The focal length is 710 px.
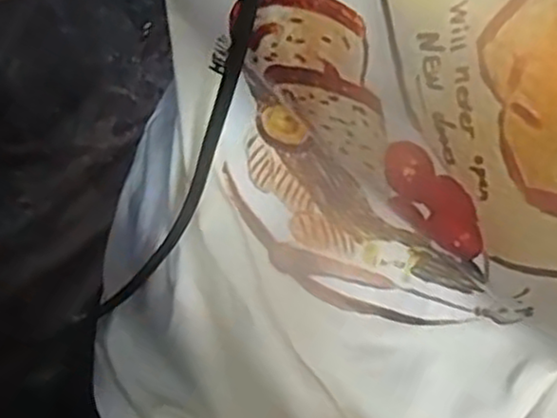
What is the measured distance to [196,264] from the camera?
0.30m

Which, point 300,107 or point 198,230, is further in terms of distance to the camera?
point 198,230

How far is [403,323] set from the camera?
0.28m

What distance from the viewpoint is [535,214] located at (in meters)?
0.19

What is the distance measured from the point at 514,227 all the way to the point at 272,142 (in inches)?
4.30

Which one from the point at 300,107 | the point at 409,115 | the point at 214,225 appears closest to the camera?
the point at 409,115

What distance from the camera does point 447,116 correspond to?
198 mm

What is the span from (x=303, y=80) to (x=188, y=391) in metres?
0.16

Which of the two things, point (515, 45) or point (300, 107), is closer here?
point (515, 45)

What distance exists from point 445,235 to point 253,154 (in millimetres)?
95

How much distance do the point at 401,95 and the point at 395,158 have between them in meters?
0.02

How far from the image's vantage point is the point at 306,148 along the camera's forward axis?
0.28m

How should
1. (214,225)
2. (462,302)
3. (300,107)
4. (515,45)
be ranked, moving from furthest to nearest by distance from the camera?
1. (214,225)
2. (462,302)
3. (300,107)
4. (515,45)

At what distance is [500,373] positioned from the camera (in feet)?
0.88

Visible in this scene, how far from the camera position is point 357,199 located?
0.28 metres

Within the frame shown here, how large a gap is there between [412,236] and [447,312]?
3.1 centimetres

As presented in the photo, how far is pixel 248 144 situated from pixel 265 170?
0.48 inches

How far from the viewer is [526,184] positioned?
0.625 feet

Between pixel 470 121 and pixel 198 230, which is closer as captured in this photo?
pixel 470 121

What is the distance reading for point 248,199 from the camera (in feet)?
0.95

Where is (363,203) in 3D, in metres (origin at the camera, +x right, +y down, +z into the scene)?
(0.032, -0.002, 0.276)

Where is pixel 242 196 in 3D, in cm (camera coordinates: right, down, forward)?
(-1.5, -0.5, 29.1)

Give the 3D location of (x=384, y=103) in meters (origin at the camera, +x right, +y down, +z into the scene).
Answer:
(0.030, -0.030, 0.211)
